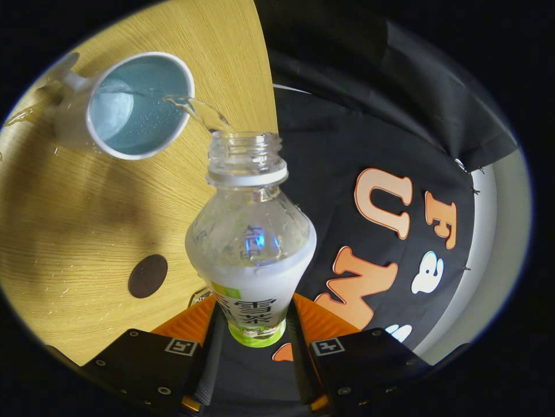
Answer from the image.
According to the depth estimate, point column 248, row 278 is 2.7 inches from the camera.
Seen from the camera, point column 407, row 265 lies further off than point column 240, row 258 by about 23.0 inches.
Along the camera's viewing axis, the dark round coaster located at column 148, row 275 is 9.8 inches out.
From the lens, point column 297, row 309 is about 4.3 inches away.
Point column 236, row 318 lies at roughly 3.9 inches from the camera.
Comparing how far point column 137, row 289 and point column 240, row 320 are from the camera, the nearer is point column 240, row 320.
